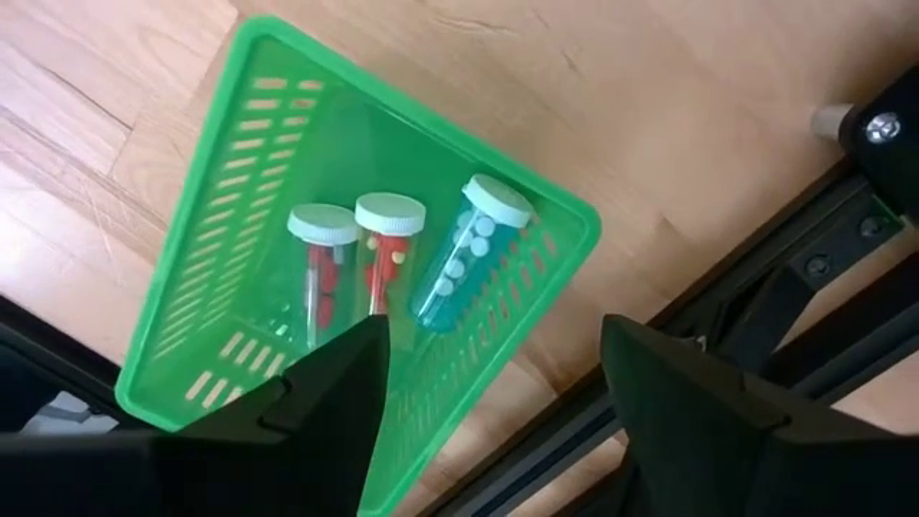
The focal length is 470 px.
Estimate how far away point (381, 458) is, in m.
0.203
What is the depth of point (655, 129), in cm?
17.5
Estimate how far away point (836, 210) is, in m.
0.163
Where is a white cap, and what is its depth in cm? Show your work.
Position in the image: (493, 196)
Opposite edges: (468, 181), (527, 221)
Span in the image = √((527 - 468)² + (221 - 181)²) = 71 px
Real span ≈ 2.6 cm
Depth = focal length × real span / span in the image = 470 × 2.6 / 71 = 17.2 cm
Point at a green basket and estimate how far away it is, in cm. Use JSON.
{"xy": [318, 137], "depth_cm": 18.4}
